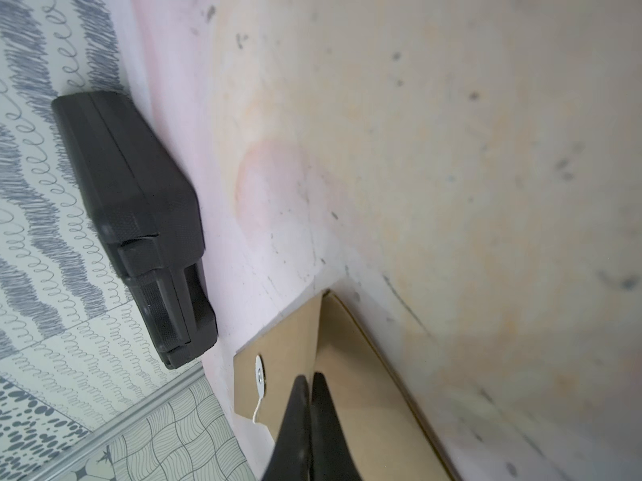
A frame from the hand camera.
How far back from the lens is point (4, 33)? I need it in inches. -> 7.8 inches.
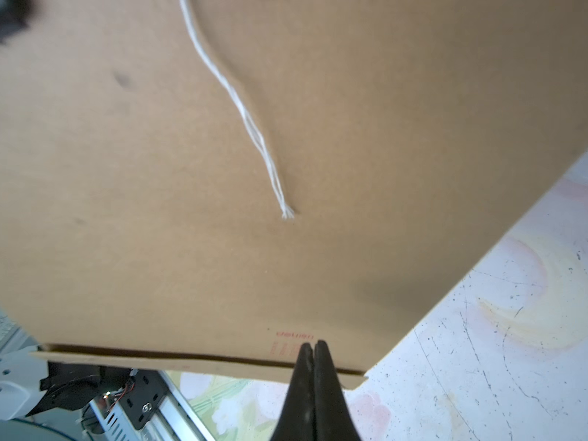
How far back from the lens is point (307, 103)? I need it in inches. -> 2.7 inches.
